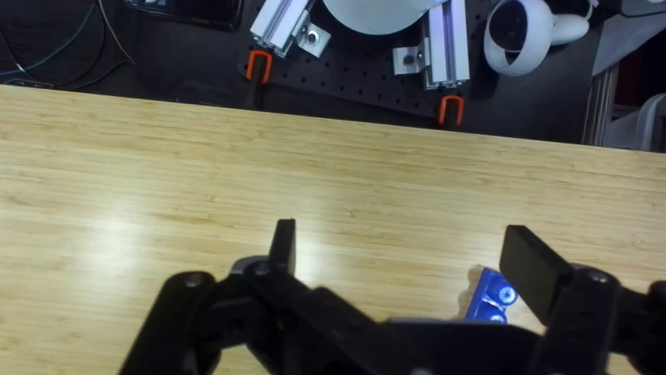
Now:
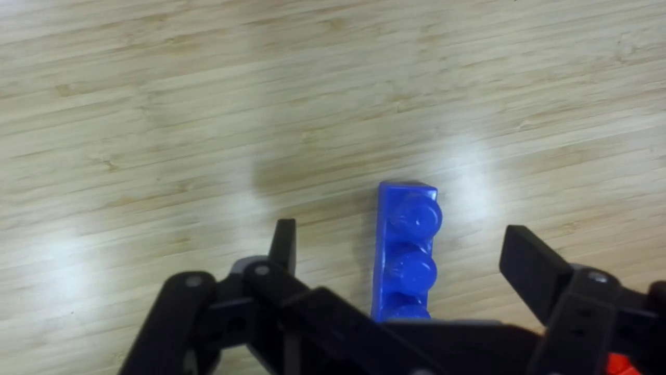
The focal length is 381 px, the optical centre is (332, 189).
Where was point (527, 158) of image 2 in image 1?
hidden
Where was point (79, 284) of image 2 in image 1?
[317, 265]
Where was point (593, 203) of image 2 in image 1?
hidden
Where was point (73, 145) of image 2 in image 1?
[344, 197]
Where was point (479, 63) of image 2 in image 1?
[557, 219]
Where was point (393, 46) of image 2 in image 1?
[514, 197]
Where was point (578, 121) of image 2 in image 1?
[604, 266]
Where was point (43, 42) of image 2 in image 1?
[350, 147]
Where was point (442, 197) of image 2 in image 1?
hidden
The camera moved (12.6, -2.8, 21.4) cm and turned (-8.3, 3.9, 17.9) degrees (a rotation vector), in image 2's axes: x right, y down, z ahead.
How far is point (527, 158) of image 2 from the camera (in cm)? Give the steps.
Same point in image 1: hidden, so can't triangulate
Depth by eye ≈ 24.9 cm
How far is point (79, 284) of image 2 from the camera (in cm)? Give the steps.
Same point in image 1: (317, 265)
Lens distortion: small
Without the rotation = (317, 265) rotated by (8.3, -3.9, -17.9) degrees = (307, 215)
Parallax in x = 307 - 79 = 228 px
Pixels from centre = 307 - 332 = -25 px
Depth = (focal length * move right - pixels from centre * move ahead) / parallax = (381 * 12.6 - (-25) * 21.4) / 228 = (4800.6 - (-535)) / 228 = 5335.6 / 228 = 23.4 cm
